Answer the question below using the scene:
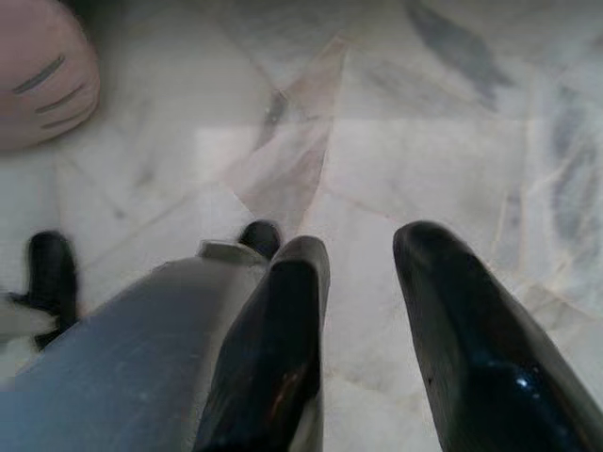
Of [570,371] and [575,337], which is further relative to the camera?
[575,337]

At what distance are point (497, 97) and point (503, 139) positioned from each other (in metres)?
0.071

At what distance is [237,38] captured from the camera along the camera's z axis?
1.985 ft

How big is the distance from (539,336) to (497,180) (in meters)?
0.660

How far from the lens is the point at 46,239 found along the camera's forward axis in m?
0.582

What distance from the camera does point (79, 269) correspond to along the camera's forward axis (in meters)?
0.608

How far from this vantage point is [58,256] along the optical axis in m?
0.583

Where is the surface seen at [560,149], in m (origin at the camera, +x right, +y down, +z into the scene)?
(0.447, -0.121, 0.653)

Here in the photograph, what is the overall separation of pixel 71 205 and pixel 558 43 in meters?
0.853

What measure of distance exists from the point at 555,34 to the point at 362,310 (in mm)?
580

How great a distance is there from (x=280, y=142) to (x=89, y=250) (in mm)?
349

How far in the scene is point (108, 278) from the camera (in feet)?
2.006

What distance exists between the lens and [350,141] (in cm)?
62.4

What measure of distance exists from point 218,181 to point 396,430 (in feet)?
1.686

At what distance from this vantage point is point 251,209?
0.621m

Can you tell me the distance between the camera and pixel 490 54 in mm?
636

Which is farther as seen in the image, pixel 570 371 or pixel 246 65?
pixel 246 65

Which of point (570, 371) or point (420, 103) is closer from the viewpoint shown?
point (570, 371)

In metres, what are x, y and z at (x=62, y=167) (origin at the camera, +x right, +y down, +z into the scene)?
(-0.365, -0.080, 0.586)

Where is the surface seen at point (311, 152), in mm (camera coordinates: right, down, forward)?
(18, -110, 624)

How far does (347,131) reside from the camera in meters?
0.619
